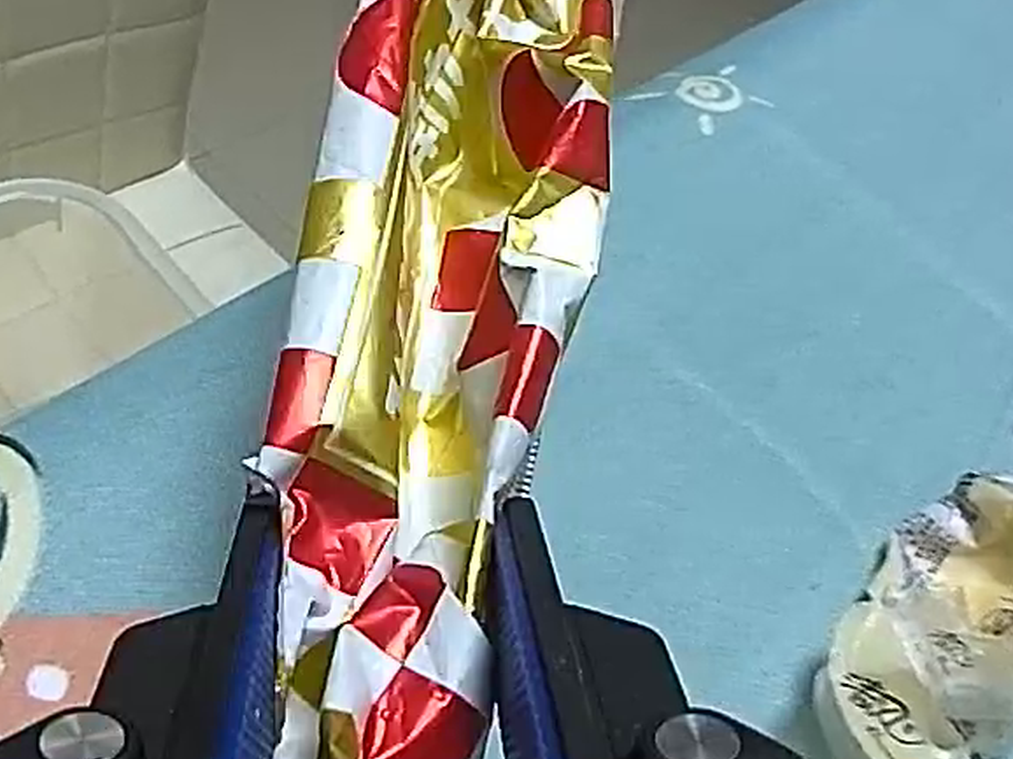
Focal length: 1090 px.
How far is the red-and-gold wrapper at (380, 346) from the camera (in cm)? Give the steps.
True size: about 3.1 cm
Edge pixels: (287, 328), (551, 380)
Size in the image = sqrt((551 - 287)^2 + (380 - 328)^2) = 269 px
Distance from the camera = focal length * true size / size in the image = 1090 * 3.1 / 269 = 12.6 cm
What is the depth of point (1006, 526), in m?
0.200
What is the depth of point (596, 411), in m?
0.235
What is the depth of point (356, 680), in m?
0.102
